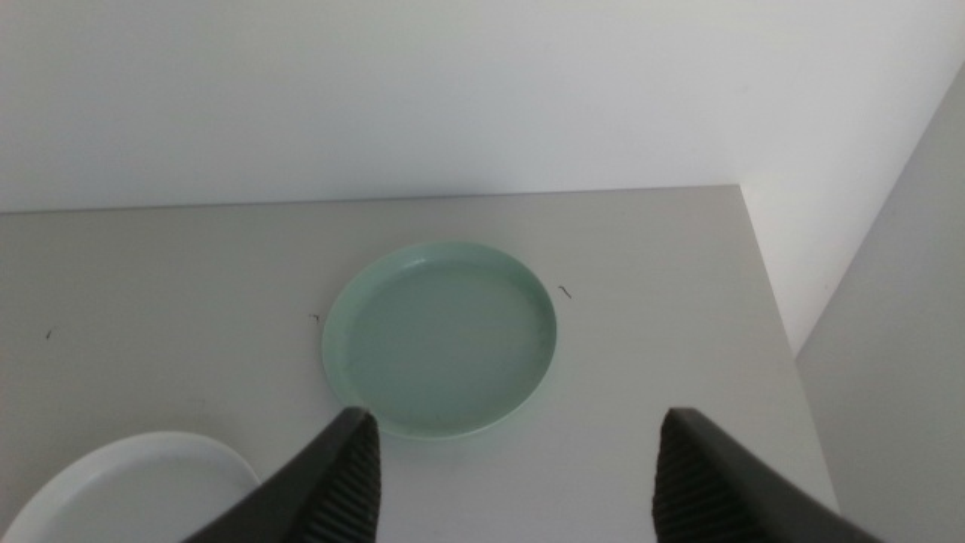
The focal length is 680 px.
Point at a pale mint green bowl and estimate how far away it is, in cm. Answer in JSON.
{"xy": [439, 340], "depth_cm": 54.8}
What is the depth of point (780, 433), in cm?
48.1
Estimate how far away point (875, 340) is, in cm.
70.3
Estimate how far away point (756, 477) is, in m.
0.091
